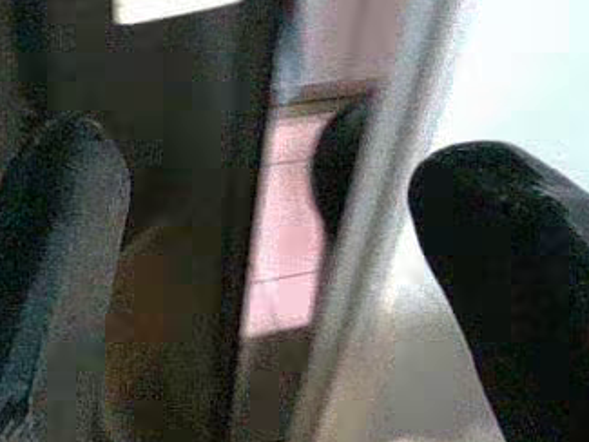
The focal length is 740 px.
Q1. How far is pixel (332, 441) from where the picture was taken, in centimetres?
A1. The depth is 54.6 centimetres.

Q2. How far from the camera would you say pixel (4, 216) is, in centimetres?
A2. 7.3 centimetres from the camera.

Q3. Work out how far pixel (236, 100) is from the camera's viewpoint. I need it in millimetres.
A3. It's about 409 millimetres away.

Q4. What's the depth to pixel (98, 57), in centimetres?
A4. I'd estimate 34.6 centimetres.

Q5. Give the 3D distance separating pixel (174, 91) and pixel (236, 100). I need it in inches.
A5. Roughly 1.6 inches.

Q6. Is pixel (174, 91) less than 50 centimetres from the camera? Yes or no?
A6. yes

